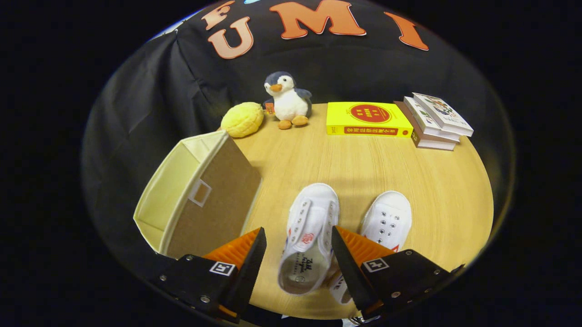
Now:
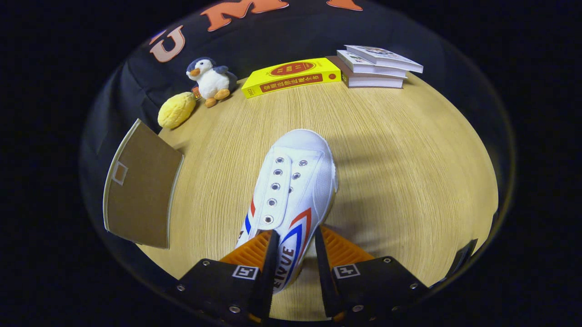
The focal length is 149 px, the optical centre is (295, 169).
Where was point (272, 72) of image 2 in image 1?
[351, 112]
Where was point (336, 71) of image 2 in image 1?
[409, 128]
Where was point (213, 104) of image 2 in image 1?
[287, 127]
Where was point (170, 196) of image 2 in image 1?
[243, 217]
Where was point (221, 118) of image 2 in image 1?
[304, 149]
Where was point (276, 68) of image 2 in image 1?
[354, 107]
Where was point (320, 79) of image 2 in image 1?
[395, 133]
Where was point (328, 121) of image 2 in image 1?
[403, 181]
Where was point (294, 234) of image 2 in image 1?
hidden
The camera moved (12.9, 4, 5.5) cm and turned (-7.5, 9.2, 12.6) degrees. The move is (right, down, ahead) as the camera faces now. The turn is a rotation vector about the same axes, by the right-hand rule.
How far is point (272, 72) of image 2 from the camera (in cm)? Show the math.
In image 1: (351, 112)
Lens distortion: too large to triangulate
Depth by eye ≈ 34.2 cm
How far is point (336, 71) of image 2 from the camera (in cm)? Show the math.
In image 1: (409, 128)
Lens distortion: too large to triangulate
Depth by eye ≈ 28.1 cm
